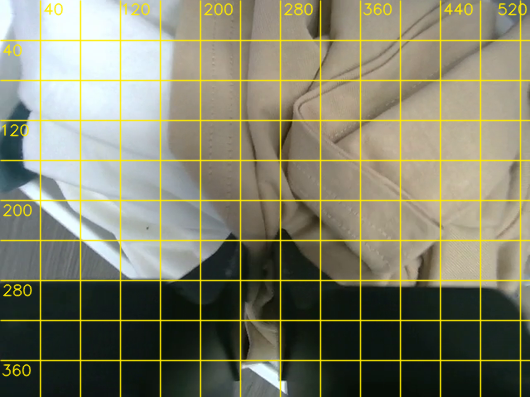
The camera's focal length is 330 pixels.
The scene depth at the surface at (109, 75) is 5.5 inches.
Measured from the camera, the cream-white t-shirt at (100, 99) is 5.6 inches away.
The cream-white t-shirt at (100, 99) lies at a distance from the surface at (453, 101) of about 5.8 inches.
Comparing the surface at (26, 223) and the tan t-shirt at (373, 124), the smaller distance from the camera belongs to the tan t-shirt at (373, 124).
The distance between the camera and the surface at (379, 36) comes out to 5.1 inches.
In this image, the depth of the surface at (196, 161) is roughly 5.1 inches.
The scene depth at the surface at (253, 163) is 5.2 inches.
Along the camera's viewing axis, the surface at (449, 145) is 4.9 inches out.
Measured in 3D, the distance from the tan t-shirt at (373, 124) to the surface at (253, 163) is 1.9 inches.
